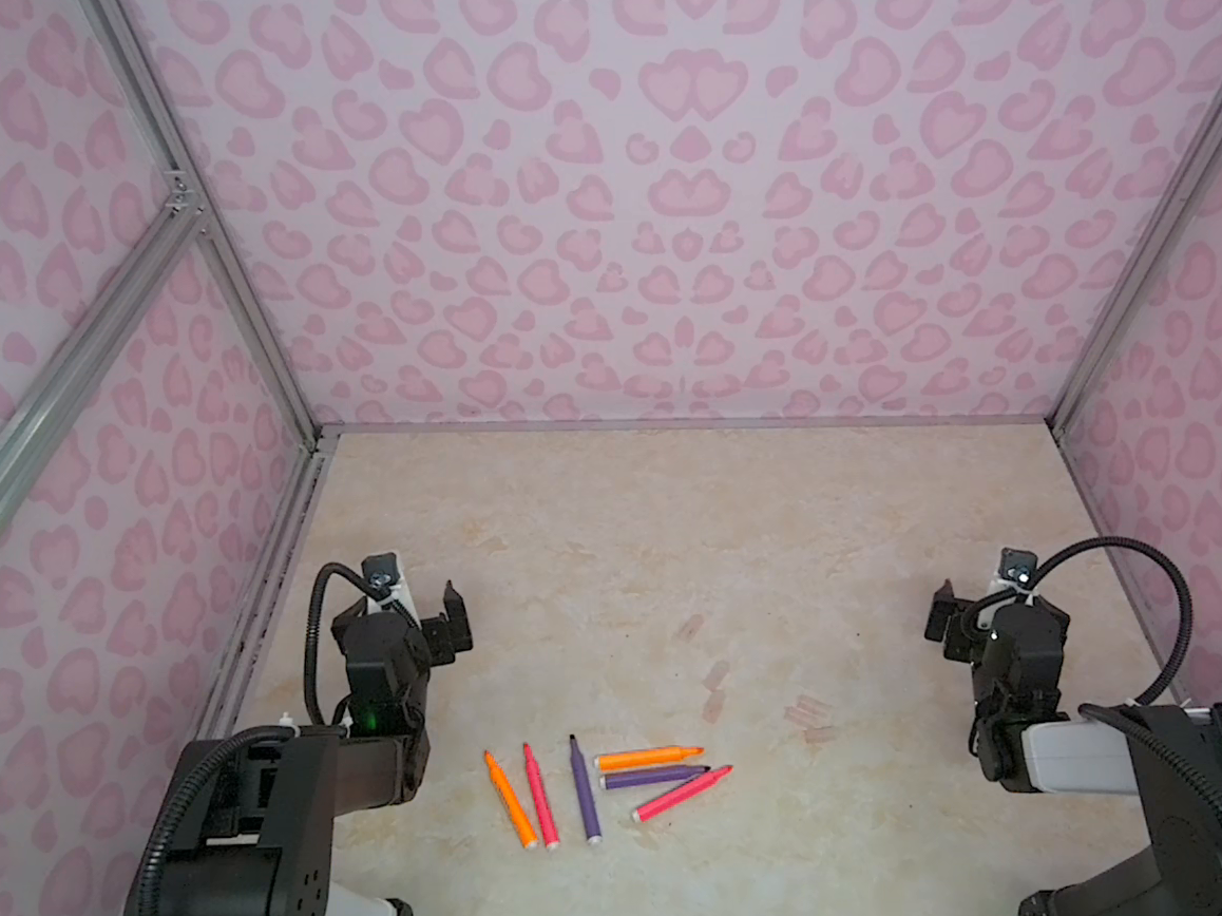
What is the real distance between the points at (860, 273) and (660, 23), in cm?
41.1
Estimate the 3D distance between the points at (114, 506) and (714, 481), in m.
0.744
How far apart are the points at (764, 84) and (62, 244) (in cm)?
74.5
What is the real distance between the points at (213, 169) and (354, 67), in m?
0.227
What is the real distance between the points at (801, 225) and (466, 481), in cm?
59.3
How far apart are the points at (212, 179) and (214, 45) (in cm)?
15.9
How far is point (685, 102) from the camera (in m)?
0.905
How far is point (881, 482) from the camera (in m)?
1.173
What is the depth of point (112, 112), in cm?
83.5
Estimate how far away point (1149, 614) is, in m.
1.063
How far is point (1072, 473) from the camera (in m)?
1.228
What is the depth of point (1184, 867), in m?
0.475
